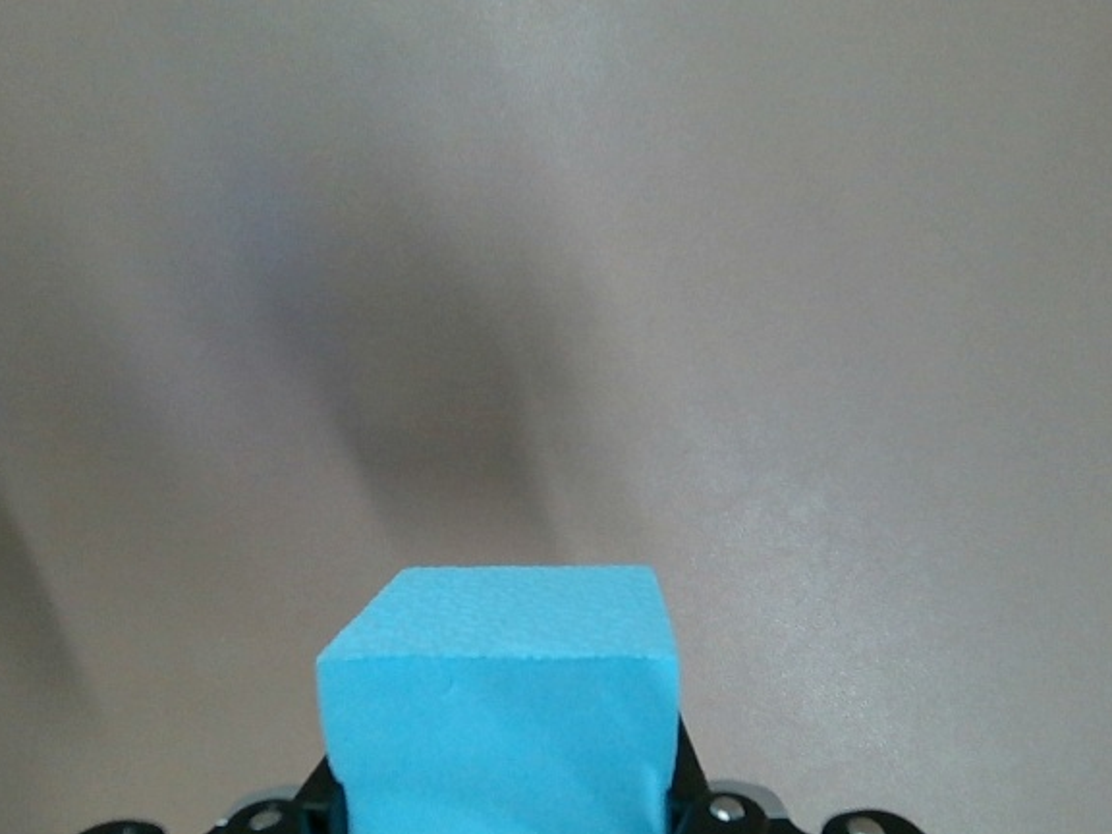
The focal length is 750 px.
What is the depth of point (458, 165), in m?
0.30
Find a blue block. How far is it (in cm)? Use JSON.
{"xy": [500, 701], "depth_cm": 11.4}
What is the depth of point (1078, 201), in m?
0.29
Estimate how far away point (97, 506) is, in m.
0.32
